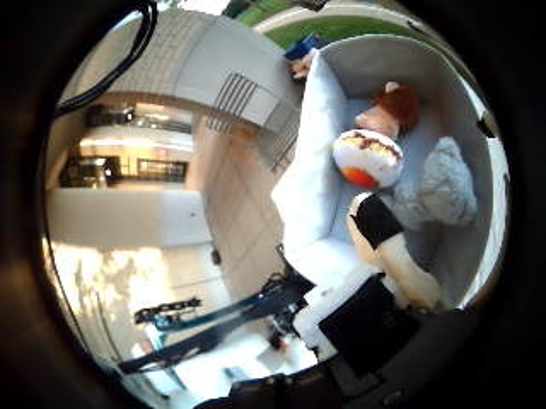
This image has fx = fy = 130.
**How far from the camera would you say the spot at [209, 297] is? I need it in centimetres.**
About 214.6cm.

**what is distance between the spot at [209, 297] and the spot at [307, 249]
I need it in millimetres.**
About 3069mm.

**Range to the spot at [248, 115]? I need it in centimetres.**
About 108.1cm.

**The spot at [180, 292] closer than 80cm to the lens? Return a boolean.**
False

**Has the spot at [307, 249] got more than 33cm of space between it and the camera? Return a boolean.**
False

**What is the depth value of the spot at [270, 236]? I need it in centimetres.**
About 151.0cm.

